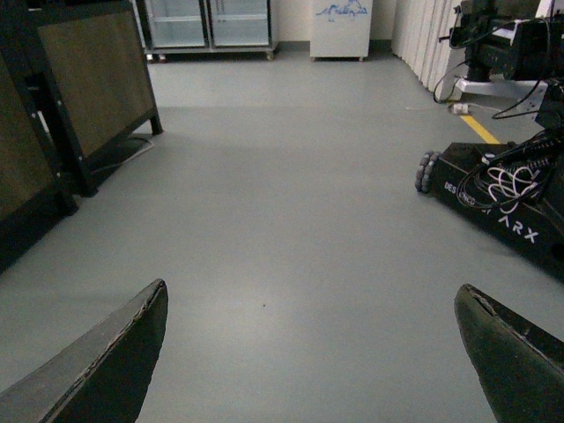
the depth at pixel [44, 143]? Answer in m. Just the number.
1.111

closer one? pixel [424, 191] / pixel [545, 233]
pixel [545, 233]

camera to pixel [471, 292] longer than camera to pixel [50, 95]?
no

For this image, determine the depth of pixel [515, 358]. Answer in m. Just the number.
0.076

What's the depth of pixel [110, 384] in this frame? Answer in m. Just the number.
0.071

